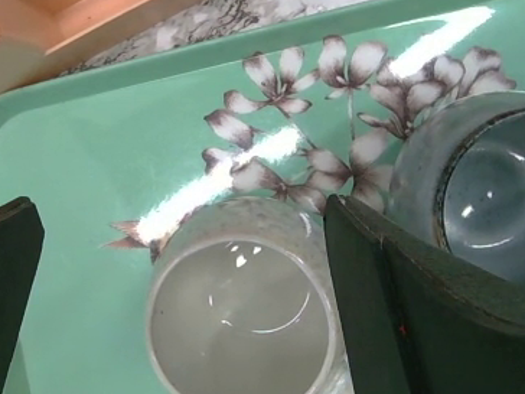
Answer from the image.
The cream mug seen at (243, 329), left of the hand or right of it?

right

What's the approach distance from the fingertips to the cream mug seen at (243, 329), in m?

approximately 0.035 meters

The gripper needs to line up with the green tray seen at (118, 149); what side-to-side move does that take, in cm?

4.3 centimeters to the left

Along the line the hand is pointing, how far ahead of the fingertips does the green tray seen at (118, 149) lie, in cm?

approximately 12.4 centimeters

